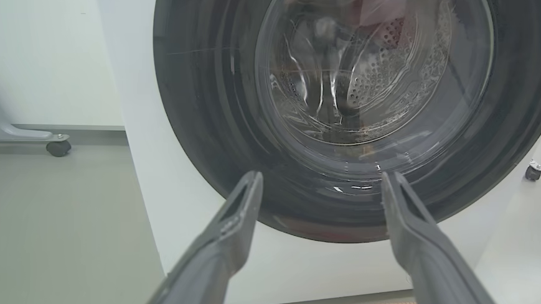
[request] Compute the depth of pixel (x=160, y=232) in camera coordinates.
[reply] approximately 0.505 metres
[request] Quick one: depth of pixel (x=399, y=29)?
[reply] approximately 0.374 metres
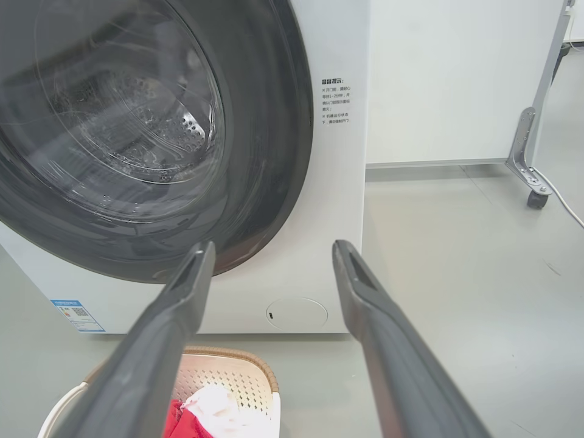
[request] Compute the depth of the basket near (x=234, y=376) in camera coordinates.
[reply] approximately 0.432 metres
[request] Quick one: depth of pixel (x=480, y=268)?
[reply] approximately 0.717 metres
